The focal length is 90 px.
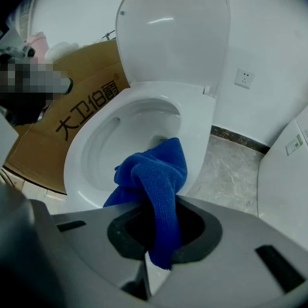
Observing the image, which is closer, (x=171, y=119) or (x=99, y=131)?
(x=99, y=131)

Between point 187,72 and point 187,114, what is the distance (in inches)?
6.09

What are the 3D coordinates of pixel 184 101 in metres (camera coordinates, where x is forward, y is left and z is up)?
(0.219, -0.083, 0.146)

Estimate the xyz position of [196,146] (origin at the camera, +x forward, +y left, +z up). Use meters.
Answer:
(0.156, -0.078, 0.014)

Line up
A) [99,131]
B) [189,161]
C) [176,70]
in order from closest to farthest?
[189,161] < [176,70] < [99,131]

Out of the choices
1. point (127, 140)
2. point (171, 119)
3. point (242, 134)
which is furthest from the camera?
point (242, 134)

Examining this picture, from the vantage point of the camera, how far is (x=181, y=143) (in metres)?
0.170

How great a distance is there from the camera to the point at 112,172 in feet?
1.003

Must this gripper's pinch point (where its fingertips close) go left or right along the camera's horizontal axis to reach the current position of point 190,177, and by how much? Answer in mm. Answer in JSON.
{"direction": "right", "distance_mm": 49}

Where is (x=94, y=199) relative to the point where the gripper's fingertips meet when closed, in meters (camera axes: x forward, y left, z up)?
(0.053, 0.131, -0.042)

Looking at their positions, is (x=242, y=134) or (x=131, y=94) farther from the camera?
(x=242, y=134)

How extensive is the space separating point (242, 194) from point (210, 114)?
0.565 metres

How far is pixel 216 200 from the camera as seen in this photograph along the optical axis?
41.2 cm

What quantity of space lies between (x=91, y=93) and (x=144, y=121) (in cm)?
27.6

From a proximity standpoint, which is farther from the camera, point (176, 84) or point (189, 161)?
point (176, 84)

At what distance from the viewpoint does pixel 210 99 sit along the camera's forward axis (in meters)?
0.199

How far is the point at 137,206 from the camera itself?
0.080 m

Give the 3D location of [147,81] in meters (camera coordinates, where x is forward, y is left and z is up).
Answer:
(0.300, 0.032, 0.282)

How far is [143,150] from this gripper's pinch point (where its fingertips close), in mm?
330

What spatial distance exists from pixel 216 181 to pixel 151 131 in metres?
0.479

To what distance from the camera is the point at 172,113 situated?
336 mm

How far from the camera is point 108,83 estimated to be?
356 millimetres

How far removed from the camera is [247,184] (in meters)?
0.390

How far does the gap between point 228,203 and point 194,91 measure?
0.589 meters

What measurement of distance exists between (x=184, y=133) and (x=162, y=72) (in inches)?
9.78

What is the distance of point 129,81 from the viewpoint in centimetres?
33.7

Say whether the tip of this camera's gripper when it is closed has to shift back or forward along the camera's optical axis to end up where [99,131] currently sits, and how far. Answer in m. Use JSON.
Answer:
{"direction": "forward", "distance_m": 0.179}
